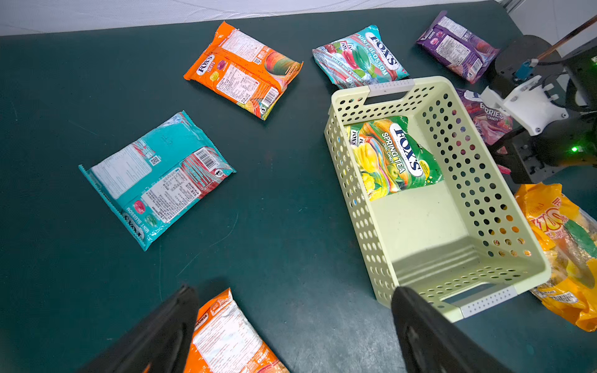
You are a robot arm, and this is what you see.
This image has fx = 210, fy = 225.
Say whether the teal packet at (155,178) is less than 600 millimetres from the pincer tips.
yes
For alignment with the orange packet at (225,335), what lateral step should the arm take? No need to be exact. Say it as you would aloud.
eighty-one millimetres to the left
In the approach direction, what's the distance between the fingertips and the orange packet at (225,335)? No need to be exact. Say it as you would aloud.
seventy-eight millimetres
